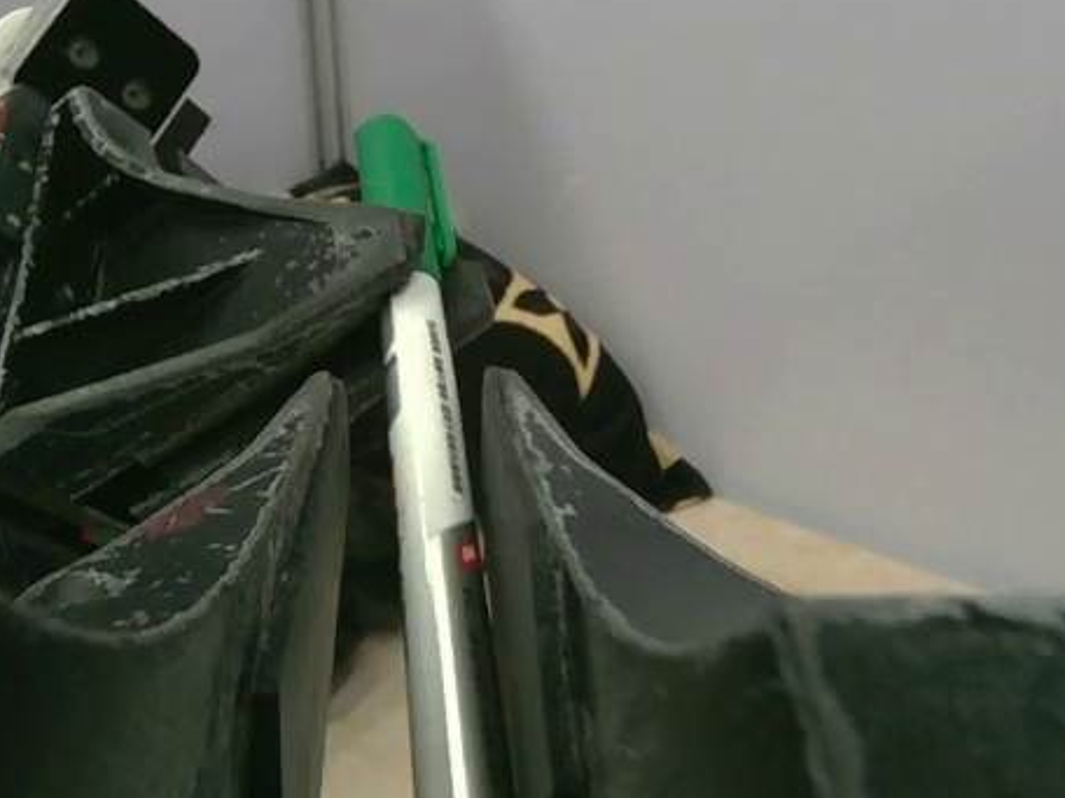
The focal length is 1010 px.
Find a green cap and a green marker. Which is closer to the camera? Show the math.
Green cap: pixel (398, 169), depth ≈ 17.8 cm
Green marker: pixel (447, 642), depth ≈ 12.2 cm
Compare the depths: 12.2 < 17.8
Closer to the camera: green marker
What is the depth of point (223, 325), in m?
0.170
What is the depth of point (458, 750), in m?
0.114
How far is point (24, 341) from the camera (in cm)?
18.2
